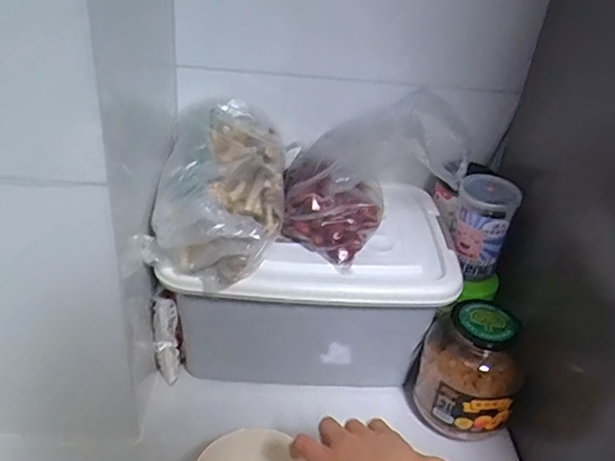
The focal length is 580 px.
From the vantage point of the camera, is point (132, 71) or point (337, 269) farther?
point (132, 71)

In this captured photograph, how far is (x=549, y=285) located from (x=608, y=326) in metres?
0.087

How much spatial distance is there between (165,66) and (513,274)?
560 mm

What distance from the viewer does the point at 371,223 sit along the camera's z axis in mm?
731

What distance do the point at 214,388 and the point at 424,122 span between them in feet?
1.493

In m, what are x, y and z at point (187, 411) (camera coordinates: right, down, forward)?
(-0.166, 0.251, 0.798)

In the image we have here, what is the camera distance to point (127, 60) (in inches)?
31.10

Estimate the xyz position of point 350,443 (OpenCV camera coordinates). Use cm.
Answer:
(4.0, 19.7, 53.3)

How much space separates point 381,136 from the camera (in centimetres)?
64.6

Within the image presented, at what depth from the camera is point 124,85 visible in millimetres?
807

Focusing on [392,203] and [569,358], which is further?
[392,203]

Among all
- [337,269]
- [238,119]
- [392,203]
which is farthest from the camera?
[392,203]

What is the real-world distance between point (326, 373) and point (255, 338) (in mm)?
125

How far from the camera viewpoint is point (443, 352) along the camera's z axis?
0.755 meters

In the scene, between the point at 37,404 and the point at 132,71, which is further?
the point at 132,71

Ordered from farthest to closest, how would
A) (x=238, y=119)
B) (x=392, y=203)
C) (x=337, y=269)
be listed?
(x=392, y=203) → (x=238, y=119) → (x=337, y=269)

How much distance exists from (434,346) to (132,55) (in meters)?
0.568

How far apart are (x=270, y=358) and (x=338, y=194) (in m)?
0.337

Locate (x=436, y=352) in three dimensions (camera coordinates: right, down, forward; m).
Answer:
(0.170, 0.162, 0.761)

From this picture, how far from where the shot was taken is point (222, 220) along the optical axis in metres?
0.610

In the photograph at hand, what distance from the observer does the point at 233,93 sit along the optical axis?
2.971 ft

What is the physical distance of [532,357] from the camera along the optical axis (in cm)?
75.0

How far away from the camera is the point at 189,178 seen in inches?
25.56
